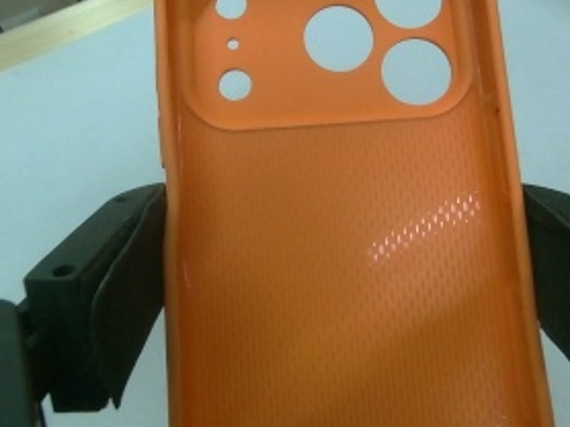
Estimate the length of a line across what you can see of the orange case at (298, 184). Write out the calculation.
True size ≈ 6.5 cm
Edges: (168, 189), (516, 176)
Size in pixels = √((516 − 168)² + (189 − 176)²) = 348 px
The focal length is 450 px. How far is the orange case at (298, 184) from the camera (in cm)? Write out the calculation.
Distance = focal length × true size / size in pixels = 450 × 6.5 / 348 = 8.4 cm
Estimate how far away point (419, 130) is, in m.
0.089
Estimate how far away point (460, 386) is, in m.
0.082
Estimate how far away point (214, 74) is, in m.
0.091
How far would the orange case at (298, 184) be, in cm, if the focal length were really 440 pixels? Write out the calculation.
Distance = focal length × true size / size in pixels = 440 × 6.5 / 348 = 8.2 cm
